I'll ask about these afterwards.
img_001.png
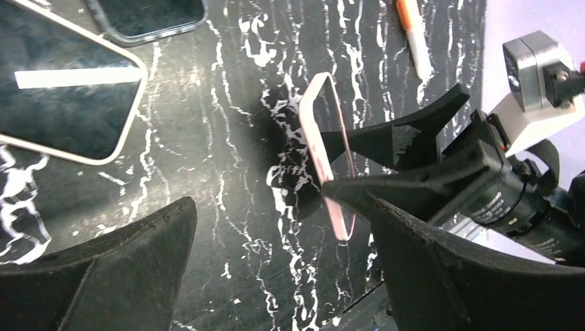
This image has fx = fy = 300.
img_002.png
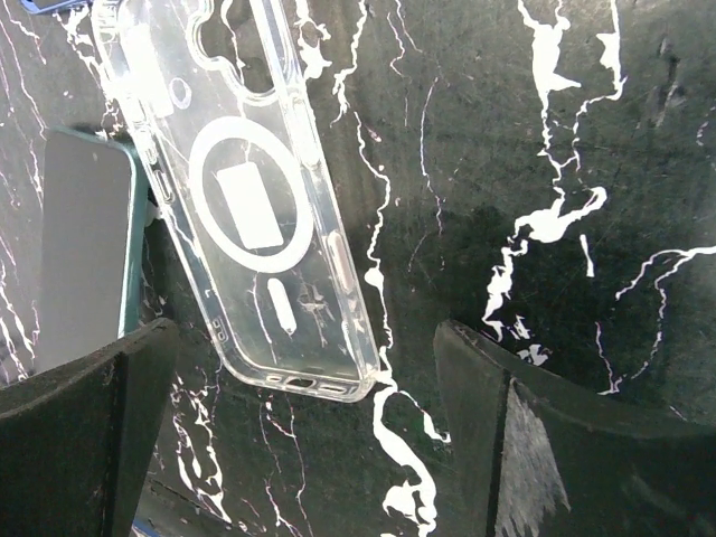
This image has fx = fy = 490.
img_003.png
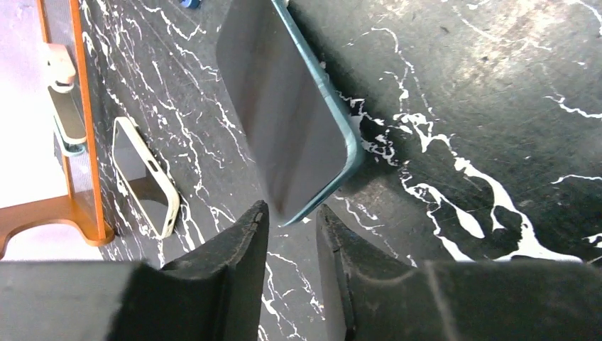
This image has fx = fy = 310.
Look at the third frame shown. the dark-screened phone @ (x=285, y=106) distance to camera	0.161 metres
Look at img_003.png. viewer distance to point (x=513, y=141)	0.120 metres
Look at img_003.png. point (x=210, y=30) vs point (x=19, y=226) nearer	Point (x=210, y=30)
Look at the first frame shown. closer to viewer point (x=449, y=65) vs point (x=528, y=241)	Point (x=528, y=241)
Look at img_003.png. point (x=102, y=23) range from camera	0.375 metres
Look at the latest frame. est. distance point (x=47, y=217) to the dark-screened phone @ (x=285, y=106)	0.570 metres
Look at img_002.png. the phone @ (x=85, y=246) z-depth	0.233 metres
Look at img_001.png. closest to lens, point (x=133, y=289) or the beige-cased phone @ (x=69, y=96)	Point (x=133, y=289)
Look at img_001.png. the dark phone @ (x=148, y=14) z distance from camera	0.201 metres
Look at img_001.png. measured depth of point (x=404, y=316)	0.104 metres
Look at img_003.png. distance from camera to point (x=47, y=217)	0.525 metres
